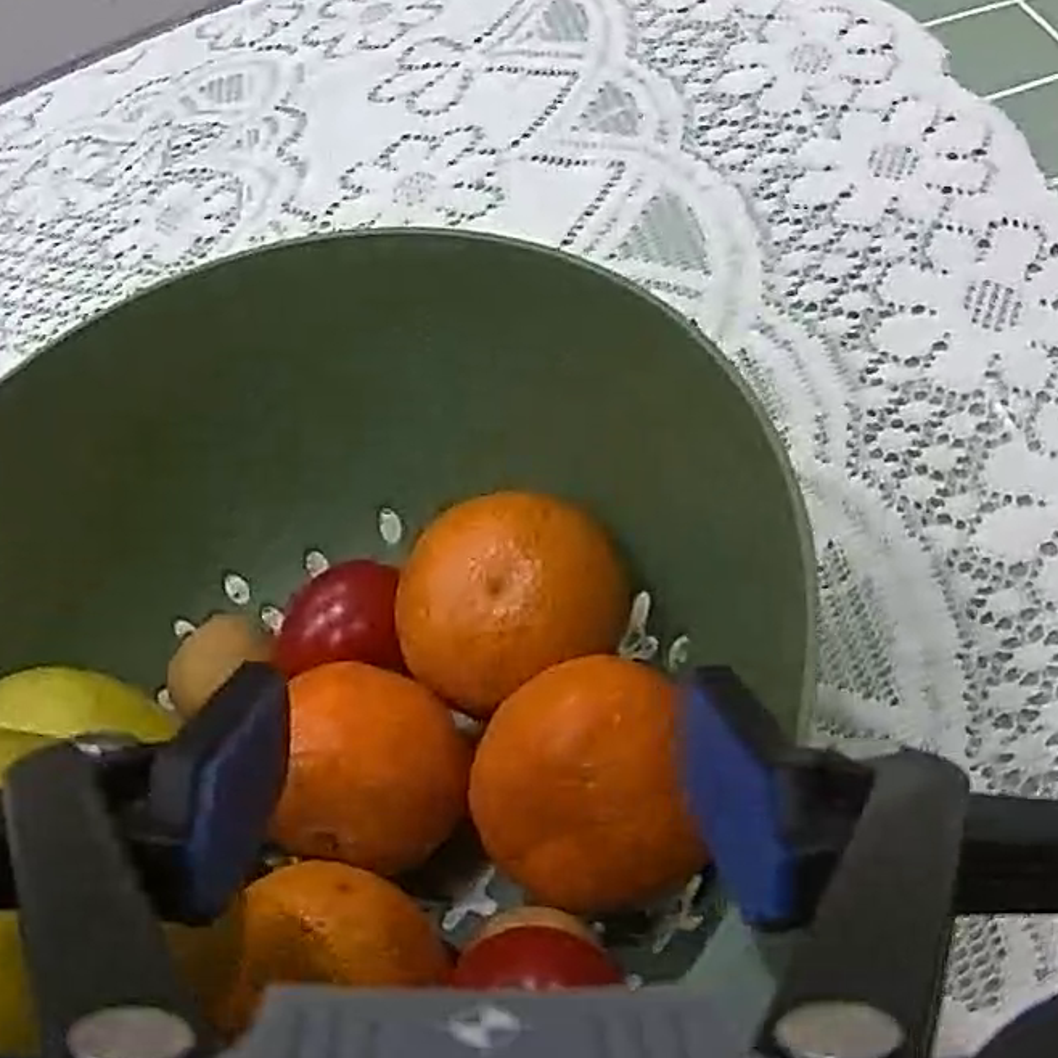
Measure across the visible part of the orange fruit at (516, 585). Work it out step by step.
True span ~ 4.6 cm
Opposite edges: (401, 645), (610, 538)
Span in pixels = sqrt((610 - 401)**2 + (645 - 538)**2) = 235 px
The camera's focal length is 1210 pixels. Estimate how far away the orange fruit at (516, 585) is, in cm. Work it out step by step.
Depth = focal length * true span / span in pixels = 1210 * 4.6 / 235 = 23.7 cm
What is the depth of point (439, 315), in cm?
24.6
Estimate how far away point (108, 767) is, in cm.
9.6
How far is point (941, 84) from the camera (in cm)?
35.2
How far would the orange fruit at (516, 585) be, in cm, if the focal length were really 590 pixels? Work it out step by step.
Depth = focal length * true span / span in pixels = 590 * 4.6 / 235 = 11.5 cm
